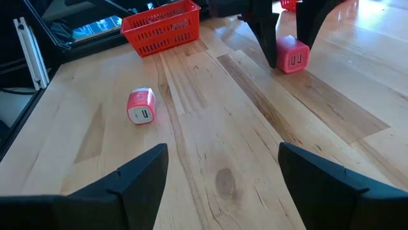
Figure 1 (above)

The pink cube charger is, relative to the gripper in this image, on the left.
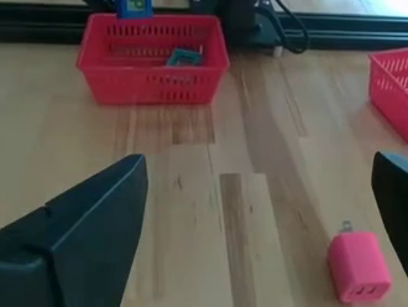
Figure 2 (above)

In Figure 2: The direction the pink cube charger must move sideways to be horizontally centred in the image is left.
